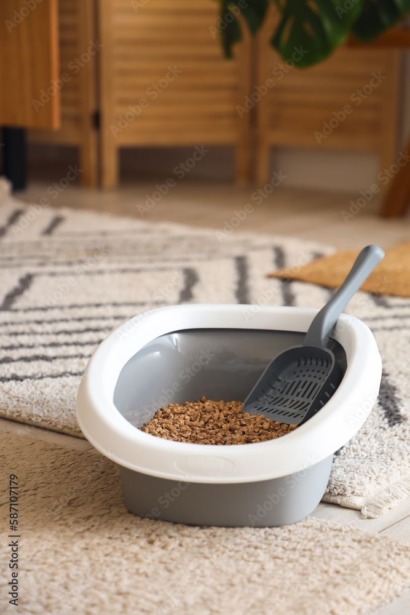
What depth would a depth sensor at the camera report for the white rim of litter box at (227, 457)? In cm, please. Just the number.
105.8

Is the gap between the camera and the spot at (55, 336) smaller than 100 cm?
No

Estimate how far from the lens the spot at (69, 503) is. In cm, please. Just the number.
117.4

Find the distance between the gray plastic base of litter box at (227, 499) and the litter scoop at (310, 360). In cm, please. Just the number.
26.2

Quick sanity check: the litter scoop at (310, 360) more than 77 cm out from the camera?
Yes

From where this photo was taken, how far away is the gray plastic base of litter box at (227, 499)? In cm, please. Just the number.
110.9

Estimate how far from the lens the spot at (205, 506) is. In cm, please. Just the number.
111.7

